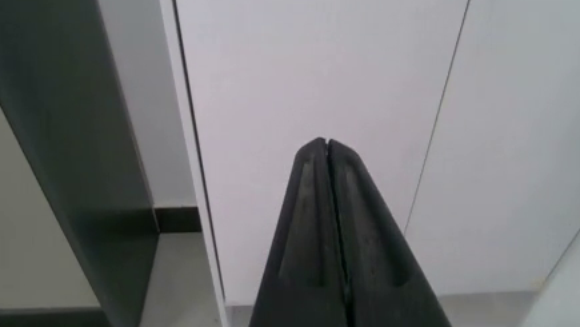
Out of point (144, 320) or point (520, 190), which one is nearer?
point (520, 190)

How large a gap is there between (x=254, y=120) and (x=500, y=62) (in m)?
0.213

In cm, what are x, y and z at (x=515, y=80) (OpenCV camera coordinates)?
(19.4, -7.1, 37.4)

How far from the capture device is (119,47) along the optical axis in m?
0.591

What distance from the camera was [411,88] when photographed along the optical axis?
372 millimetres

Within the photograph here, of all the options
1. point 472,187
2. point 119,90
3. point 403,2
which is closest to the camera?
point 403,2

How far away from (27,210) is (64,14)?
209 millimetres

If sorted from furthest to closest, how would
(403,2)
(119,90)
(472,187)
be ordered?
(119,90) > (472,187) > (403,2)

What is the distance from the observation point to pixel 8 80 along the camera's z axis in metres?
0.366

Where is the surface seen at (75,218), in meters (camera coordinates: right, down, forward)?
(-0.235, 0.060, 0.477)

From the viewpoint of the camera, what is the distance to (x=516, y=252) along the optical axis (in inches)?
20.91

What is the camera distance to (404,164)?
0.428 meters

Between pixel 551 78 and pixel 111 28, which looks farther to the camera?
pixel 111 28

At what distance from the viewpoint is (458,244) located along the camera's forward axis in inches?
20.24

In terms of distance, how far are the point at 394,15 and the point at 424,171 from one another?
16.8 cm

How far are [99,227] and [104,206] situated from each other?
3.0cm

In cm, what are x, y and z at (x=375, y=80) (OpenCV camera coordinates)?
(7.1, -6.9, 36.6)

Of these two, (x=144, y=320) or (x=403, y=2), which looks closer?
(x=403, y=2)

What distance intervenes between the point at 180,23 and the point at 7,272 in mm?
384

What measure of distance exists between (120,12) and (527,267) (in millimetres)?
616

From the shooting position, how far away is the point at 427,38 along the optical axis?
13.54 inches

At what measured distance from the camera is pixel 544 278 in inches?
22.45

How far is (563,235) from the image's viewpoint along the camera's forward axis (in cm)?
51.6
